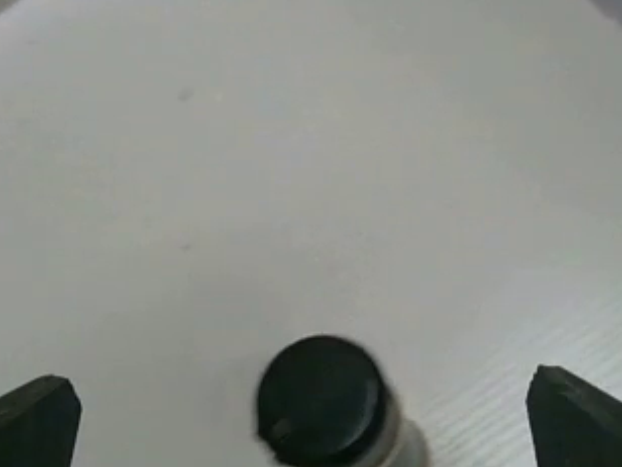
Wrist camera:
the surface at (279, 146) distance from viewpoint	0.403 m.
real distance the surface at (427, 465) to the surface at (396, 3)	0.241 m.
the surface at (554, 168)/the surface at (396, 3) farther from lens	The surface at (396, 3).
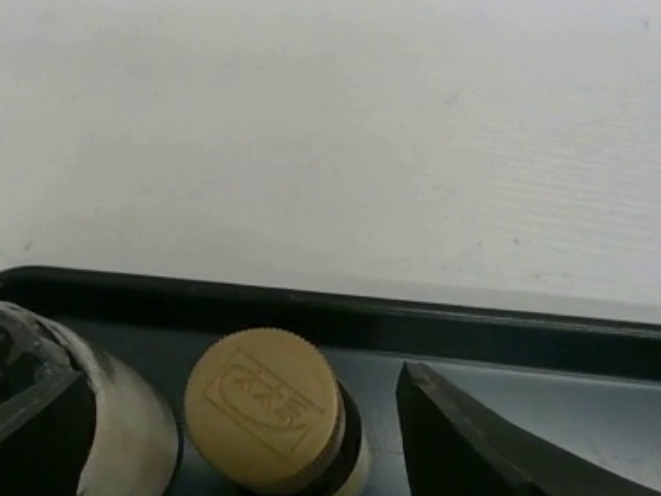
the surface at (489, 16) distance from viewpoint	0.332 m.
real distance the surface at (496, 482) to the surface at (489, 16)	0.283 m.
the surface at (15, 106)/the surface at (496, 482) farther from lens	The surface at (15, 106).
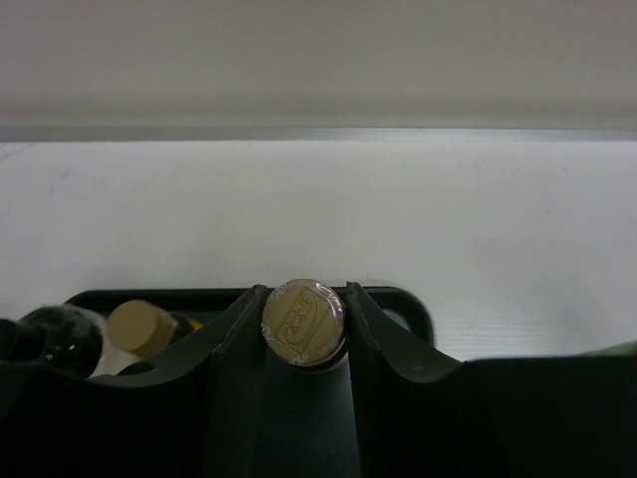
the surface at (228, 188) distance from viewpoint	0.424 m.
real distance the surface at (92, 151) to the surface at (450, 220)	0.413 m.
